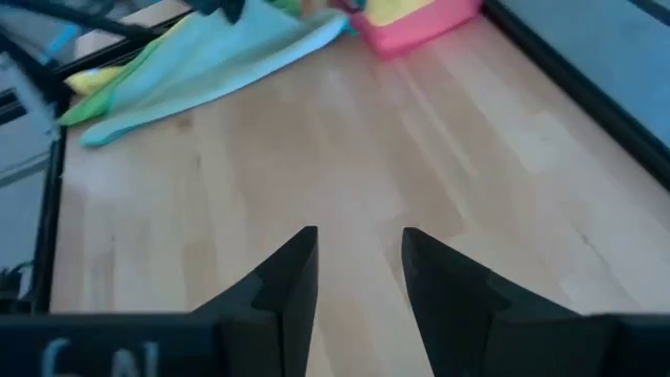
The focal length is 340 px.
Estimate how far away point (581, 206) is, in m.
0.35
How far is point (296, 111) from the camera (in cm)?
50.2
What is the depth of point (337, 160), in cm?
44.6
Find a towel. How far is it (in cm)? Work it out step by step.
Location: (213, 56)
Edge pixels: (59, 122), (291, 17)
Span in the image = sqrt((291 - 59)^2 + (122 - 17)^2) = 255 px
Actual span: about 45.2 cm
Distance from the camera = focal length * actual span / span in the image = 340 * 45.2 / 255 = 60.3 cm
